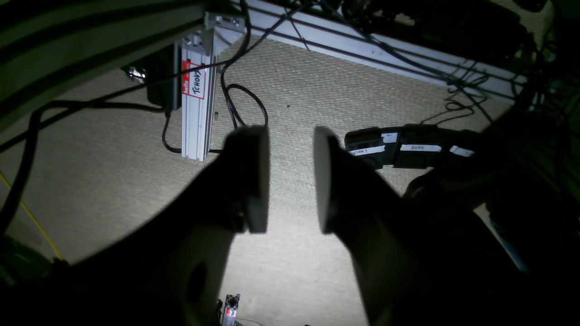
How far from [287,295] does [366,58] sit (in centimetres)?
119.2

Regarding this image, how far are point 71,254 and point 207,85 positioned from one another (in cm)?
122.3

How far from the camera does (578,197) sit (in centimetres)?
45.1

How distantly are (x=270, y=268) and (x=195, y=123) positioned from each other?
2.568 ft

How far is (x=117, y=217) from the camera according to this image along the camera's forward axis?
98.3 cm

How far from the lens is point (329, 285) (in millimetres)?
1179

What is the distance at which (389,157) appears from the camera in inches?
26.18

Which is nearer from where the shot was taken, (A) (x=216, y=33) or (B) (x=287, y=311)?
(A) (x=216, y=33)

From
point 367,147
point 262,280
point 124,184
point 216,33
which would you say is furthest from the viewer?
point 262,280

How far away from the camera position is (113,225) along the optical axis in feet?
3.322

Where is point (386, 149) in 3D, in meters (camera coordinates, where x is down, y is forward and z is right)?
(-0.037, 0.645, 0.249)

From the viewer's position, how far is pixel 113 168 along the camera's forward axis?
825mm

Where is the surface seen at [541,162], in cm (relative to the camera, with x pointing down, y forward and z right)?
(-0.2, 52.9, 54.2)

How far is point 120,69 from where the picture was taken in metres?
0.616

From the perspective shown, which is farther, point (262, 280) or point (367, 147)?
point (262, 280)

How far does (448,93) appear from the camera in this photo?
0.572m

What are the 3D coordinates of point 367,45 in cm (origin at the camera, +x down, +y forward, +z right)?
(-22.5, 47.0, 14.5)

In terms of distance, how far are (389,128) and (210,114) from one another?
0.458 metres

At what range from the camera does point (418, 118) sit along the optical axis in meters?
0.622

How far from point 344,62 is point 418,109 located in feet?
0.722

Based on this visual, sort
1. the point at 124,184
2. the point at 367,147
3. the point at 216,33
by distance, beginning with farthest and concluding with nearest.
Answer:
the point at 124,184 > the point at 367,147 > the point at 216,33

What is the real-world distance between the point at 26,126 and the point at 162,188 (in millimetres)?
430

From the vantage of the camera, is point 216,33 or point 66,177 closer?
point 216,33
